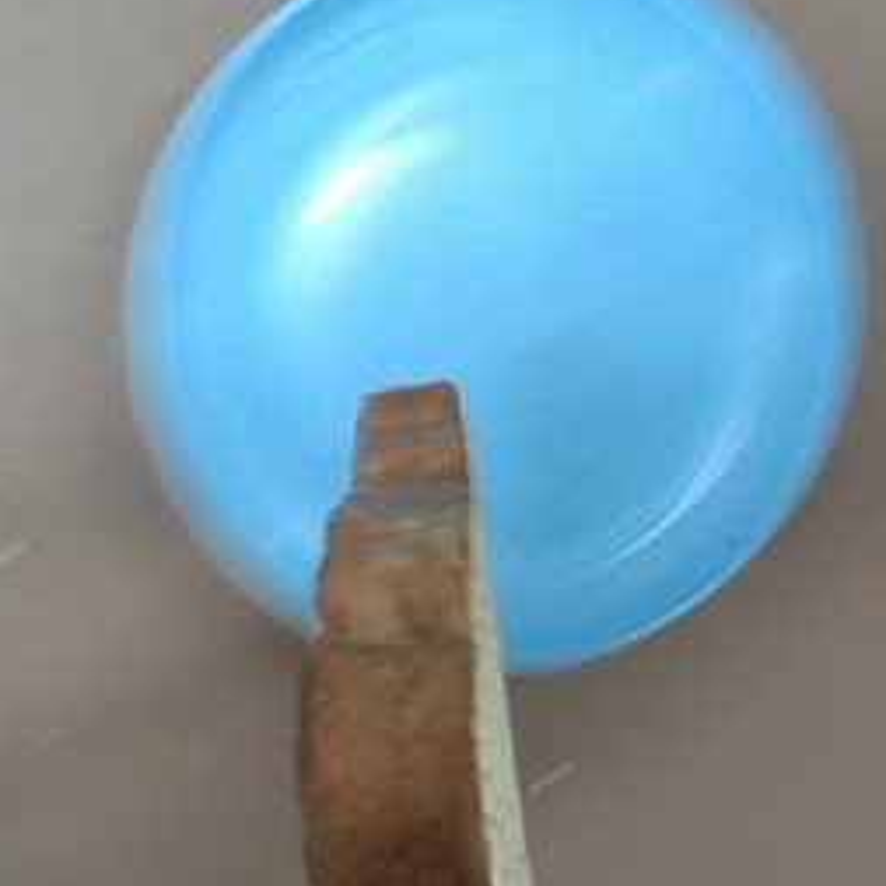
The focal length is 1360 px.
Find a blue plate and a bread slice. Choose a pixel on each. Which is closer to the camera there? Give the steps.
Blue plate: pixel (513, 162), depth ≈ 37.4 cm
Bread slice: pixel (421, 880), depth ≈ 11.6 cm
Depths: 11.6 < 37.4
Answer: bread slice
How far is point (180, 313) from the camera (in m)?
0.360
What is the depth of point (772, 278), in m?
0.395
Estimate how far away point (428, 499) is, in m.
0.151
